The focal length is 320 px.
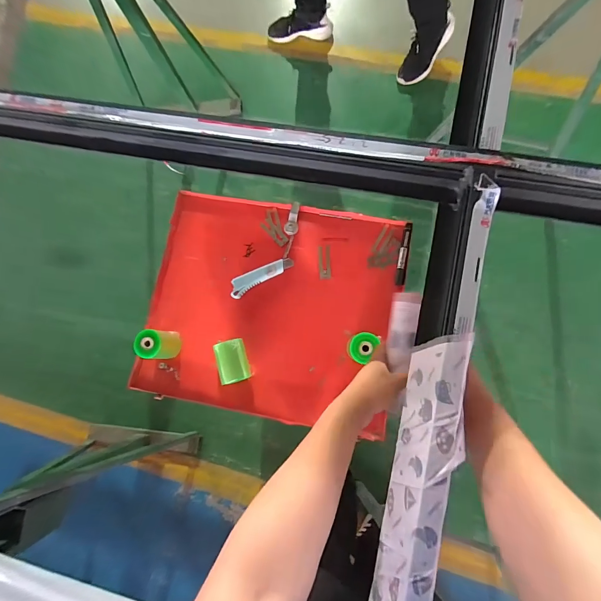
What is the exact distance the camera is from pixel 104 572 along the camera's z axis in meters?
1.267

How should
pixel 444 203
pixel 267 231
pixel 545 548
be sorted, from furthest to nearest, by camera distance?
pixel 267 231 > pixel 444 203 > pixel 545 548

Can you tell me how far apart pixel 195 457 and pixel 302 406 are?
0.910 metres

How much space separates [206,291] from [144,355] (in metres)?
0.188

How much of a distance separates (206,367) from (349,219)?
1.535 feet

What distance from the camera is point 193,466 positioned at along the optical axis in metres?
1.355

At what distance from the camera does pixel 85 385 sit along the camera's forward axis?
172.6 centimetres

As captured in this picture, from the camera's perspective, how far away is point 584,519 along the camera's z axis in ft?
1.019

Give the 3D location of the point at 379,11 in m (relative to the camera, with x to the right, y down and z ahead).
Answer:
(0.346, -1.269, 1.418)

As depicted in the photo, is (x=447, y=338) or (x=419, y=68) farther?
(x=419, y=68)

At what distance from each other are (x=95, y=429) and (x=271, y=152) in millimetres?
1765

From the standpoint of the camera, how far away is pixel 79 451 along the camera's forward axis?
50.22 inches

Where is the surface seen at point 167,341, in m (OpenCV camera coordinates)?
(-0.283, 0.087, 0.687)

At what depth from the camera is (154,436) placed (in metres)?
1.376

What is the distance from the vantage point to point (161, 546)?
128.4 centimetres

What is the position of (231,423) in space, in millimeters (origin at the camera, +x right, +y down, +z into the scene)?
(-302, 533, 1405)

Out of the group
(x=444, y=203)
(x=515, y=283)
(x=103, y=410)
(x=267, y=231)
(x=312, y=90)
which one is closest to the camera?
(x=444, y=203)

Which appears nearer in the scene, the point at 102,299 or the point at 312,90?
the point at 312,90

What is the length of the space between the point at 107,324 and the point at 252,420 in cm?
112.3

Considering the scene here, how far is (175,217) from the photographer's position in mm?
789

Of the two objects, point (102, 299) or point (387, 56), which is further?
point (102, 299)

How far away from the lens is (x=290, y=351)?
729mm

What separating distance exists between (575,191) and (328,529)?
50.5 cm
